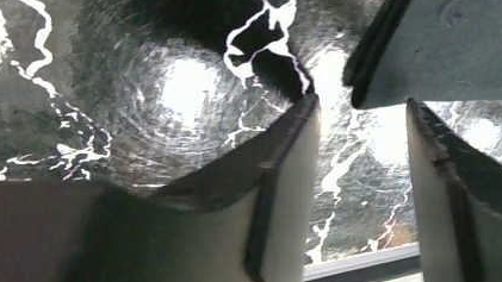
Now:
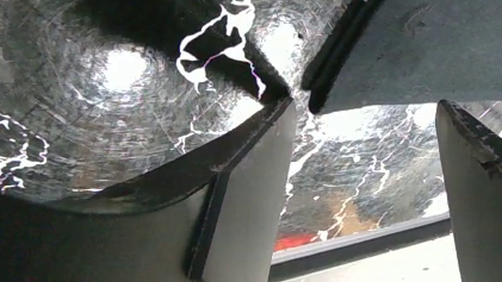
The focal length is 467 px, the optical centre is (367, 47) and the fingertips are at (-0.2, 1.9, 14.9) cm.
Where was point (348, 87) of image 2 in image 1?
[388, 81]
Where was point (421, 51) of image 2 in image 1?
[460, 44]
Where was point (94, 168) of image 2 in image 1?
[152, 163]
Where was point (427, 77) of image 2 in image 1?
[469, 72]
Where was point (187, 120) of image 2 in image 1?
[236, 116]
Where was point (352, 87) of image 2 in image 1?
[392, 82]
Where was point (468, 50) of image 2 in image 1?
out of view
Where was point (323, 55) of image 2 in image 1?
[362, 49]
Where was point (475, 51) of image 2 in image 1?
out of view
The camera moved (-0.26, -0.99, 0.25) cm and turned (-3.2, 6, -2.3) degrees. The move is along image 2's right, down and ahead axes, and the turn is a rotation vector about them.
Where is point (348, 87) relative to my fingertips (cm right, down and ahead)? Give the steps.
Same point in image 1: (388, 81)
Lens distortion: small
Corrected for the turn = (388, 81) rotated by (3.2, -6, 2.3) degrees = (338, 55)
Shift in y = 55 − 87 = -32 px
Pixels from centre = 55 − 47 = 8 px
Depth = (focal length × move down − pixels from centre × move ahead) ÷ shift = (467 × (-0.99) − 8 × 0.25) ÷ (-32) = (-462.33 − 2) ÷ (-32) = -464.33 ÷ (-32) = 14.5 cm
Right of the camera = (x − centre x) × depth ÷ focal length = (348 − 367) × 14.5 ÷ 467 = -0.6 cm
Down from the camera = (y − centre y) × depth ÷ focal length = (87 − 47) × 14.5 ÷ 467 = 1.2 cm
From the fingertips = (right, down, depth) − fingertips = (-0.6, 1.2, 14.5) − (-0.2, 1.9, 14.9) = (-0.4, -0.7, -0.4) cm
Is that point where the fingertips would close? yes
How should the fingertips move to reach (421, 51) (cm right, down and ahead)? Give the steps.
Same point in image 1: (460, 44)
Lens distortion: small
Corrected for the turn = (460, 44) rotated by (3.2, -6, 2.3) degrees = (411, 21)
Shift in y = 21 − 51 = -30 px
Pixels from centre = 21 − 47 = -26 px
Depth = (focal length × move down − pixels from centre × move ahead) ÷ shift = (467 × (-0.99) − (-26) × 0.25) ÷ (-30) = (-462.33 − (-6.5)) ÷ (-30) = -455.83 ÷ (-30) = 15.2 cm
Right of the camera = (x − centre x) × depth ÷ focal length = (421 − 367) × 15.2 ÷ 467 = 1.8 cm
Down from the camera = (y − centre y) × depth ÷ focal length = (51 − 47) × 15.2 ÷ 467 = 0.1 cm
From the fingertips = (right, down, depth) − fingertips = (1.8, 0.1, 15.2) − (-0.2, 1.9, 14.9) = (2.0, -1.8, 0.3) cm
Is that point where the fingertips would close? no
